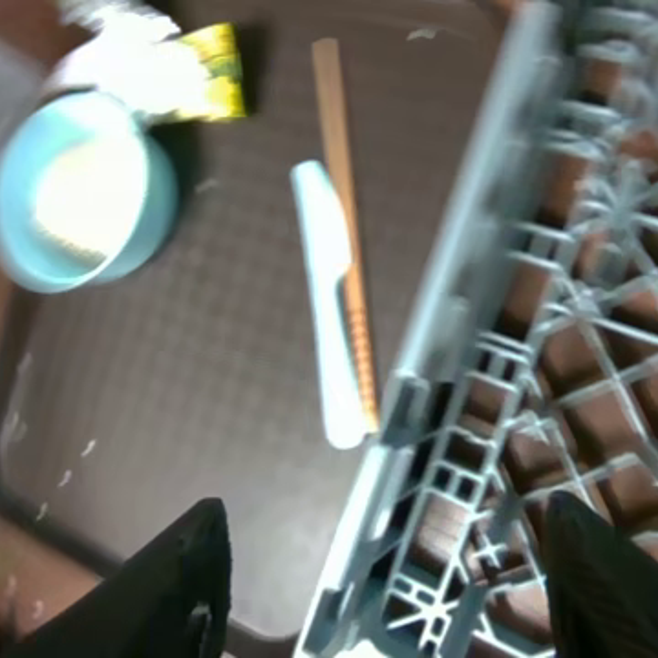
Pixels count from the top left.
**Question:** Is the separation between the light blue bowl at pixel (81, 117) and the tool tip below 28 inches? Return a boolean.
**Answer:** True

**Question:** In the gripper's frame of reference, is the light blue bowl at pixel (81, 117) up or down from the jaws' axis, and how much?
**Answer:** Up 1.4 inches

